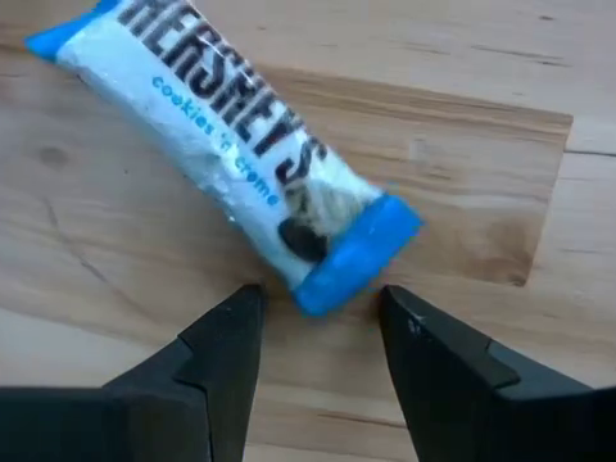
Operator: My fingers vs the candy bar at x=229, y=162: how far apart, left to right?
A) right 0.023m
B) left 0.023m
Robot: B
